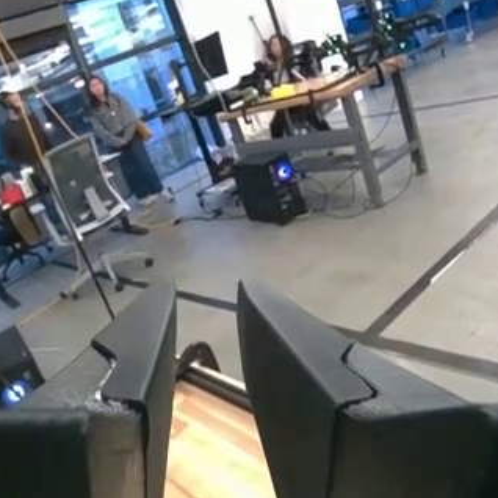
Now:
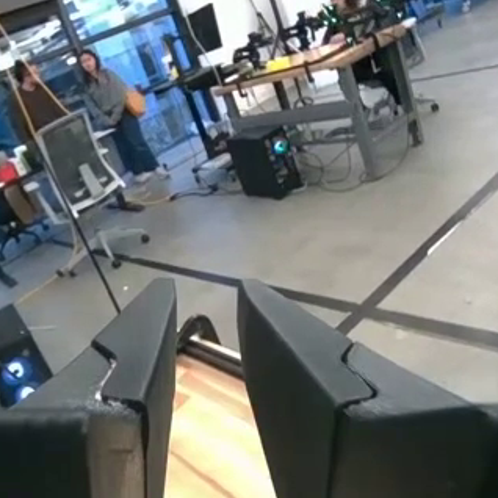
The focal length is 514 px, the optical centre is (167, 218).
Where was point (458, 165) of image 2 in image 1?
[461, 194]
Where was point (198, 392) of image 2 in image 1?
[195, 419]
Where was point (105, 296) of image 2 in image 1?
[108, 319]
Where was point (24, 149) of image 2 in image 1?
[30, 171]
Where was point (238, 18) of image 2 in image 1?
[245, 45]
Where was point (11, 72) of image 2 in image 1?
[20, 95]
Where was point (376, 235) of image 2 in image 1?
[379, 263]
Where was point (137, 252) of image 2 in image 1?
[140, 276]
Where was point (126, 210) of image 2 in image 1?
[130, 233]
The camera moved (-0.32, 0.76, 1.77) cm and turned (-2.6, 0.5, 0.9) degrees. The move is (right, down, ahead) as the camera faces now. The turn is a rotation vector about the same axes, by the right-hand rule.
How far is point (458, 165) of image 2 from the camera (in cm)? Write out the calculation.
Same point in image 1: (461, 194)
Lens distortion: small
Corrected for the turn = (461, 194) rotated by (2.6, -0.5, -0.9) degrees = (455, 166)
Shift in x = 455 - 458 = -3 px, too small to triangulate
Depth by eye ≈ 308.5 cm
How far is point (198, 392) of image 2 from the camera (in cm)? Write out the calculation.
Same point in image 1: (195, 419)
Lens distortion: small
Corrected for the turn = (195, 419) rotated by (2.6, -0.5, -0.9) degrees = (193, 392)
Shift in x = 193 - 198 = -5 px, too small to triangulate
Depth by eye ≈ 72.5 cm
